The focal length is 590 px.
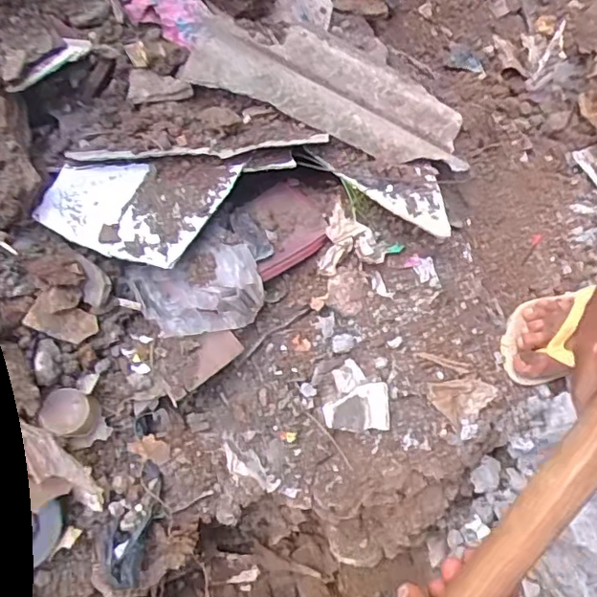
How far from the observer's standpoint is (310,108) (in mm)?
624

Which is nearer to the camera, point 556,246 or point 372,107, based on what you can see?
point 372,107

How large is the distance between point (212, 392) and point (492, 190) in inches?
16.73

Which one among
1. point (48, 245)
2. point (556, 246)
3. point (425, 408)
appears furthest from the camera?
point (556, 246)

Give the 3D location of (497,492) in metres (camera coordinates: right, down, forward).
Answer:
(0.237, 0.230, 0.698)

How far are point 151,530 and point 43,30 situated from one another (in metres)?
0.498

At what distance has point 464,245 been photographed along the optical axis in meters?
0.703

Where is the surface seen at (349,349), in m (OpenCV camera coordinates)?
(0.057, 0.057, 0.658)

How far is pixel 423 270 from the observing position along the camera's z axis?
67.6 centimetres

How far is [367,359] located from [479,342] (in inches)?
5.54

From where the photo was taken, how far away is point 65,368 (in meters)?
0.565

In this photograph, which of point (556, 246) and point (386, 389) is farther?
point (556, 246)

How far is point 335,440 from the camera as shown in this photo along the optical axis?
2.082 feet

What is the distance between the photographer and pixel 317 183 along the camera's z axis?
0.703 m

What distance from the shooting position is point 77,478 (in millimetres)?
531

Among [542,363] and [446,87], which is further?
[446,87]

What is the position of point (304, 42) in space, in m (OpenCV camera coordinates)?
(0.007, -0.280, 0.642)

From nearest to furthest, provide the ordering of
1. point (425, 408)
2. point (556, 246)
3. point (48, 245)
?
point (48, 245) < point (425, 408) < point (556, 246)

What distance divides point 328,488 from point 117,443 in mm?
229

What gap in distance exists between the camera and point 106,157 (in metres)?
0.590

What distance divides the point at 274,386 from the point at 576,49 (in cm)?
67.8

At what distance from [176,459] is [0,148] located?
347 millimetres

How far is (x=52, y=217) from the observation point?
0.590 metres
